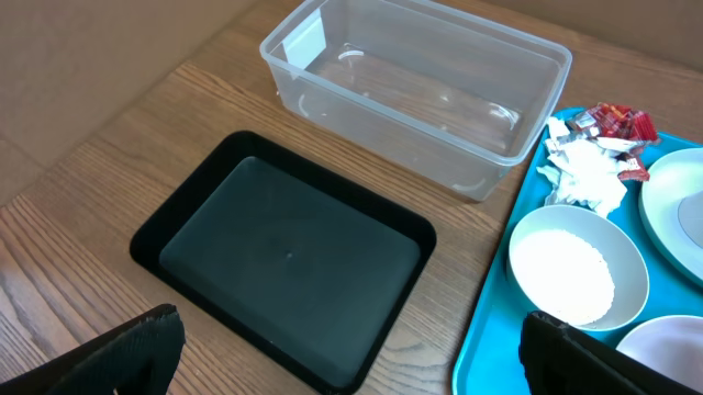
<question>For alignment with the smooth teal tray at (489, 373), how should the TCP move across and up or down in its own frame? I need it in centimeters.</question>
<answer>12.6 centimeters right, 21.6 centimeters down</answer>
<question>What's the camera's distance to the black tray at (293, 252)? I need it in centimeters.</question>
<answer>39.0 centimeters</answer>
<question>Say whether the bowl at (569, 218) is left of the gripper.</question>
<answer>no</answer>
<question>In which direction and by how much should the end effector translate sideways to align with the black tray at (293, 252)? I need it in centimeters.</question>
<answer>6.5 centimeters left</answer>
